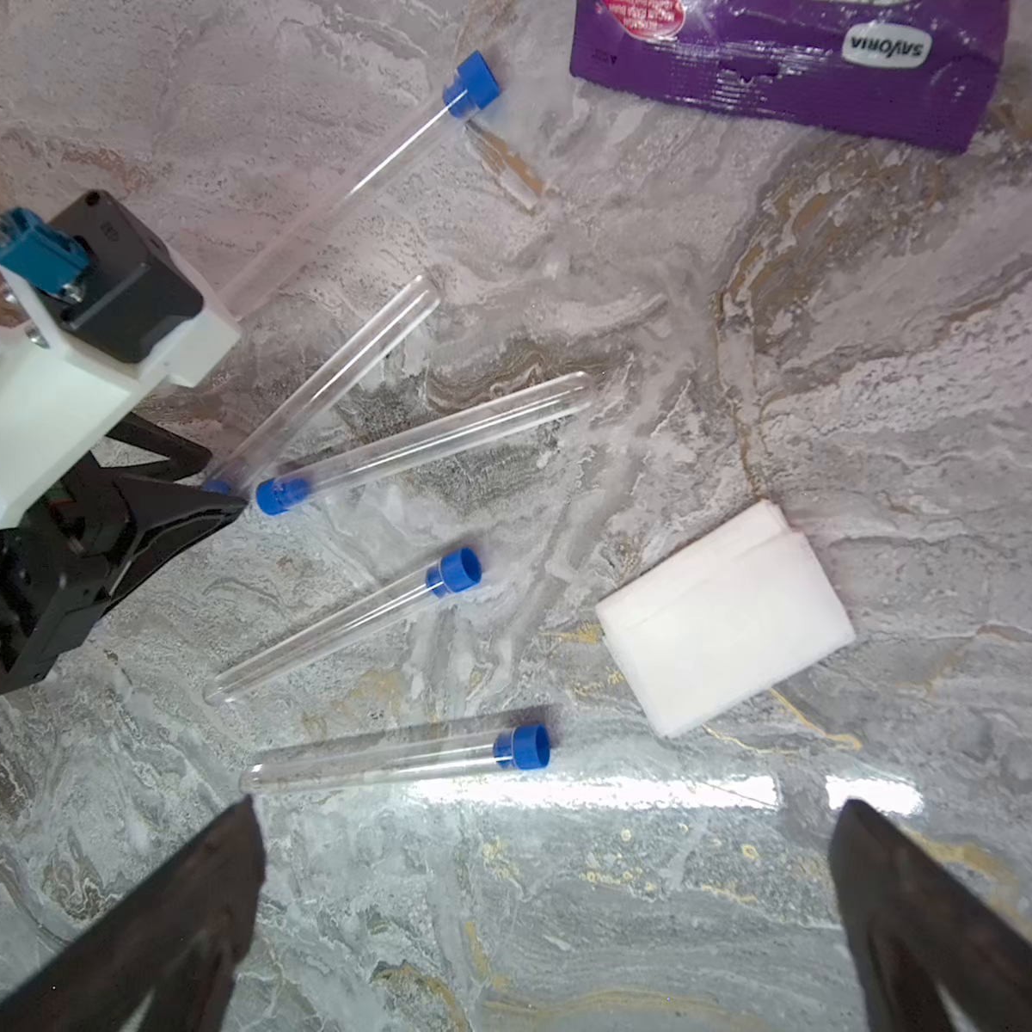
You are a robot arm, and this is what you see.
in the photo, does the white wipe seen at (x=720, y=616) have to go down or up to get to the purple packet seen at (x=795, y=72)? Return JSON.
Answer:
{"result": "up"}
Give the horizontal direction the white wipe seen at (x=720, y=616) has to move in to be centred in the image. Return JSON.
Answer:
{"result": "left"}
